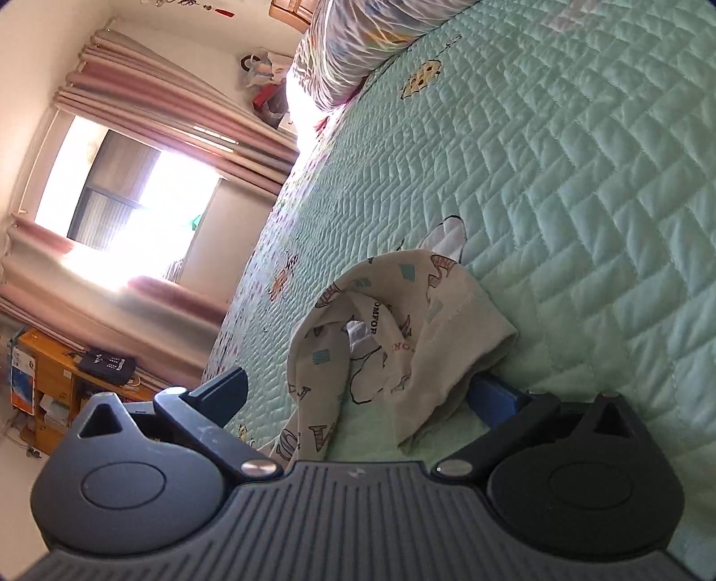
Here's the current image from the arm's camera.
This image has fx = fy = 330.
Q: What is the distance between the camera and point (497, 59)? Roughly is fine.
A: about 8 inches
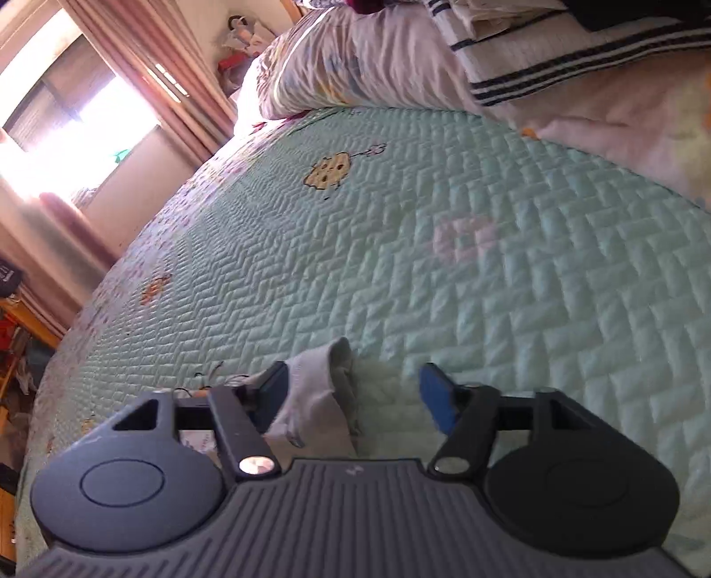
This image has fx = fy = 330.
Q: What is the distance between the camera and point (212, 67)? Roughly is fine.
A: about 68 inches
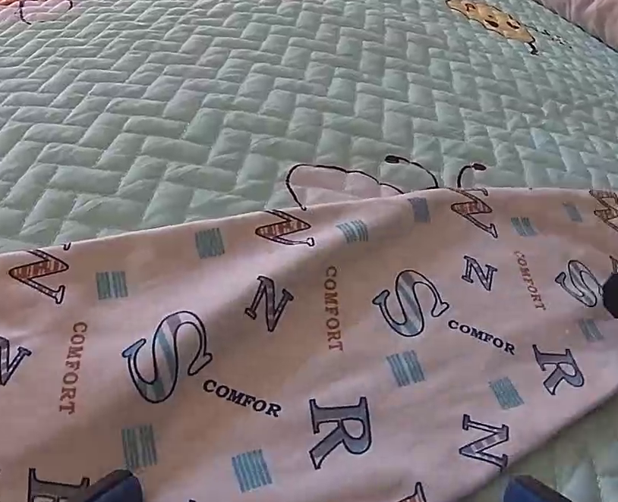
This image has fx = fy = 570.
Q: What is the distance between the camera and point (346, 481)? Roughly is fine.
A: about 6 inches
